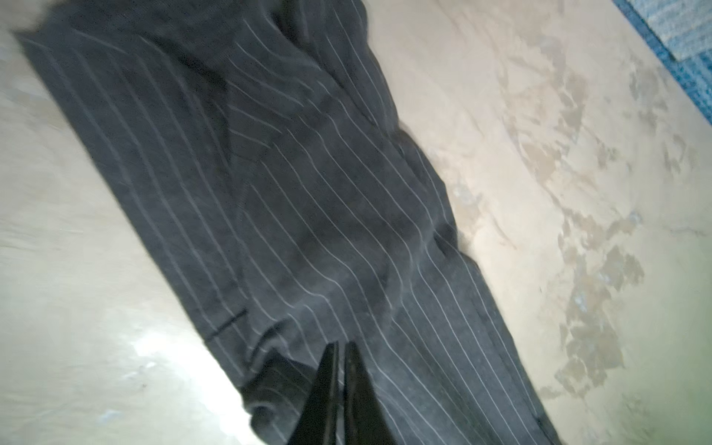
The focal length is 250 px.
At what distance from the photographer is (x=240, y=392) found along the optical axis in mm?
164

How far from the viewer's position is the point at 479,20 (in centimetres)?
20.2

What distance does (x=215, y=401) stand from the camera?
167 mm

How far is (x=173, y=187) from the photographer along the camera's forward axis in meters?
0.154

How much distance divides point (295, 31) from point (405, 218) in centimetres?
13.7

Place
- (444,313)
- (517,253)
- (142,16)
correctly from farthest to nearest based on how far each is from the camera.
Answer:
(517,253)
(444,313)
(142,16)

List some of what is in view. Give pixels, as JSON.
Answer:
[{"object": "long sleeve shirt", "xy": [293, 215]}]

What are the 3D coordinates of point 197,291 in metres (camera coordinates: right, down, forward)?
(-0.093, 0.046, 0.161)

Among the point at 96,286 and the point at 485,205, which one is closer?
the point at 96,286

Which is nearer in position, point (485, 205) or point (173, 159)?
point (173, 159)

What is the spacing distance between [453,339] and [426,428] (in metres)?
0.067

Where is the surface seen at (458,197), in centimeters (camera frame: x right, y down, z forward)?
(9.6, -1.4, 20.4)

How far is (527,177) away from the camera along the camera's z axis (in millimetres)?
219

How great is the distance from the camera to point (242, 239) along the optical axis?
0.157m

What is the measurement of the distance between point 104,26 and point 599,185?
401 millimetres

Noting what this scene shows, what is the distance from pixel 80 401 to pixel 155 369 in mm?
42

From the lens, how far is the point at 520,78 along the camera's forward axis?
0.213 metres

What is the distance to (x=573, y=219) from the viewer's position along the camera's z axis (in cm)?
23.4
